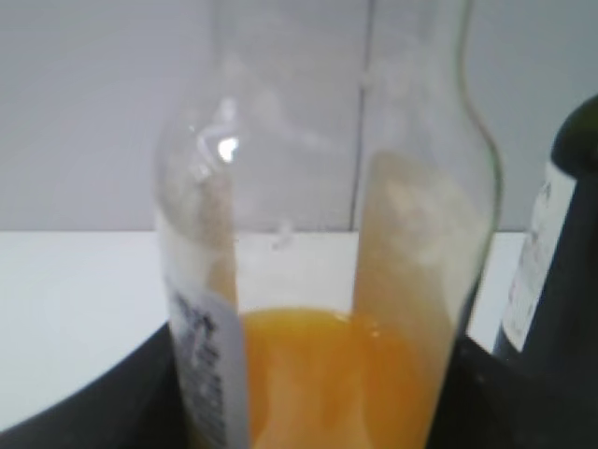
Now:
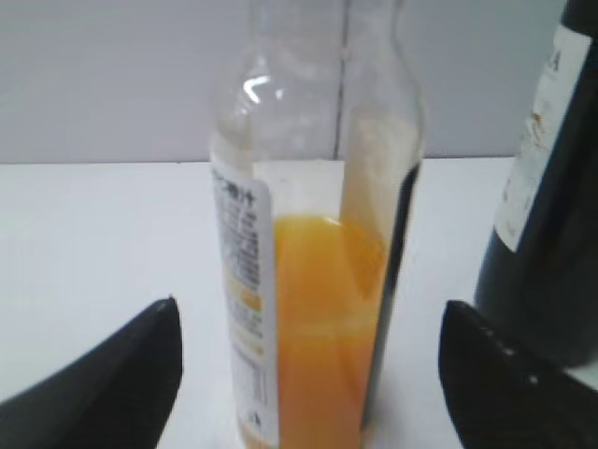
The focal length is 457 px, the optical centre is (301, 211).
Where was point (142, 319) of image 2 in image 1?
on the gripper
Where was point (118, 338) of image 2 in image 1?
on the gripper
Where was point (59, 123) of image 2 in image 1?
[87, 213]
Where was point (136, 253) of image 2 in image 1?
hidden
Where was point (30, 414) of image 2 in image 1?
on the gripper
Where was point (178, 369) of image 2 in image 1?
on the gripper
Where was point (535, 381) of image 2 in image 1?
on the gripper
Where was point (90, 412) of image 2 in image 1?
on the gripper
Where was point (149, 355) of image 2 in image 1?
on the gripper
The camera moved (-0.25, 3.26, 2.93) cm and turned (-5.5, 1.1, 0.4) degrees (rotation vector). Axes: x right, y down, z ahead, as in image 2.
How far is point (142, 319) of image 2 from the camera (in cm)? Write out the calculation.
Same point in image 1: it moves with the camera, so can't triangulate
Estimated depth ≈ 10.4 cm
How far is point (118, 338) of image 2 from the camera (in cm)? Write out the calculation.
Same point in image 1: it moves with the camera, so can't triangulate
Estimated depth ≈ 9.6 cm
